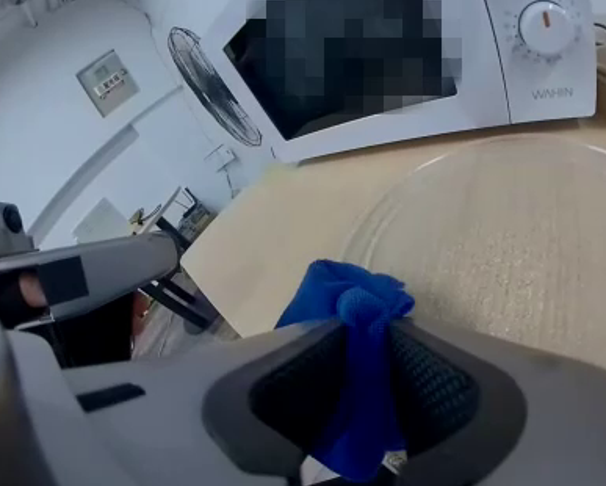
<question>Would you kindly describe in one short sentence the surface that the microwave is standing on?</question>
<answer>The microwave is standing on a light, wood-coloured tabletop.</answer>
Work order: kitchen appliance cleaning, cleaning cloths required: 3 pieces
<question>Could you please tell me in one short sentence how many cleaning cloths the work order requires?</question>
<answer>The work order requires 3 pieces.</answer>
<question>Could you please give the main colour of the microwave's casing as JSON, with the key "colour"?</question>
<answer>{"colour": "white"}</answer>
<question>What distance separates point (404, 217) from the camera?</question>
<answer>183 millimeters, roughly.</answer>
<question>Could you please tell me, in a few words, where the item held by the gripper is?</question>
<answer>Between the gripper's two jaws</answer>
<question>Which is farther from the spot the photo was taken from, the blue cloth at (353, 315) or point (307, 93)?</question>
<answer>Point (307, 93) lies farther out.</answer>
